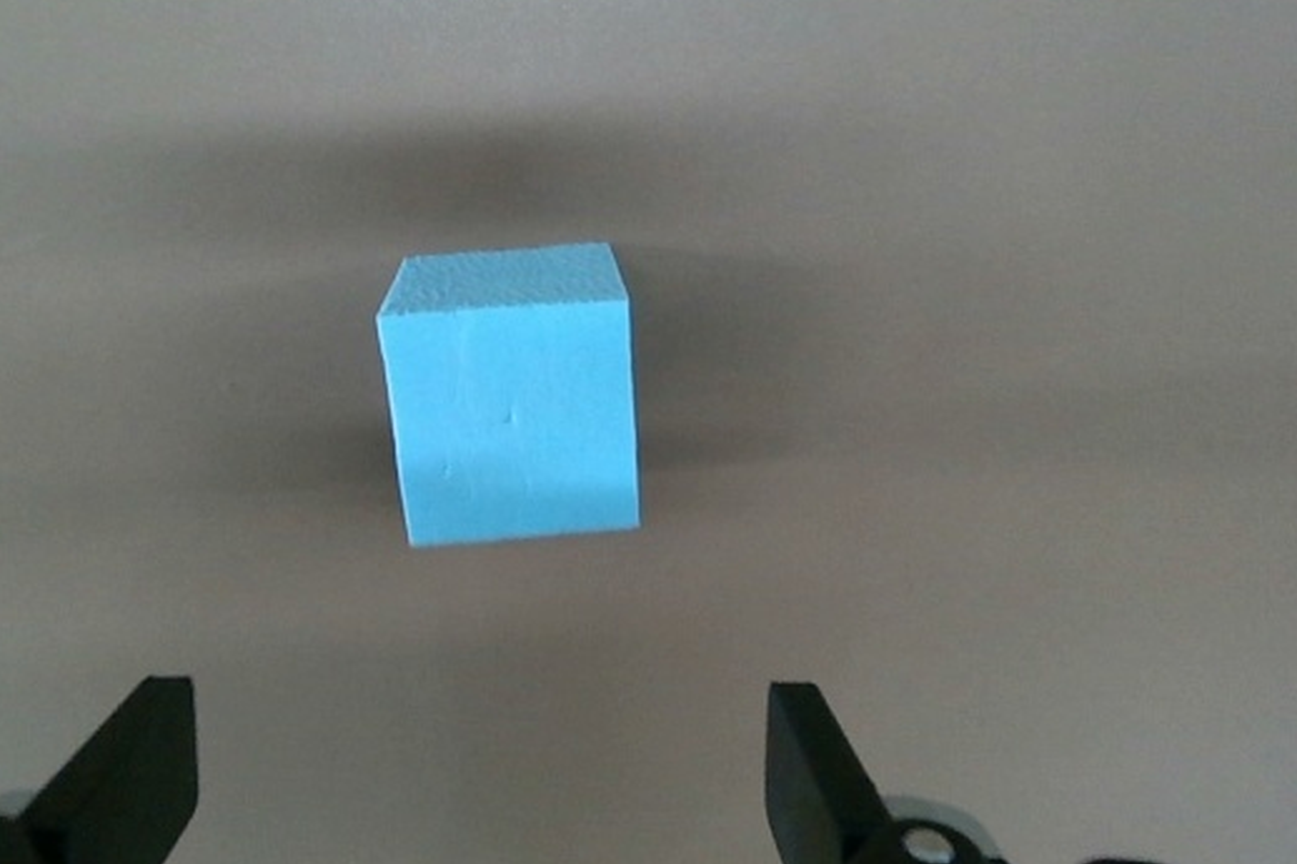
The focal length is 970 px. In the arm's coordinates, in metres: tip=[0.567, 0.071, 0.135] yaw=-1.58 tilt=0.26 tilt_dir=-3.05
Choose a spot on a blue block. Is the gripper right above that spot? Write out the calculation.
Blue block: at (512, 394)
Where the gripper would land: (495, 465)
Error right in the image ≈ 0.005 m
Error up in the image ≈ 0.019 m
Image right, in the arm's axes = (cos(yaw), sin(yaw)) = (cos(-1.58), sin(-1.58)) = (-0.009, -1.000)
Image up, in the arm's axes = (-sin(yaw), cos(yaw)) = (1.000, -0.009)
Move = error right × image right + error up × image up = 0.005 × (-0.009, -1.000) + 0.019 × (1.000, -0.009) = (0.019, -0.005) m
Target = tip + move = (0.567, 0.071) + (0.019, -0.005) = (0.586, 0.066) m
Distance to move = √(0.019² + (-0.005)²) = 0.01965 m
Lined up (within 0.02 m)? 0.01965 < 0.02, so yes
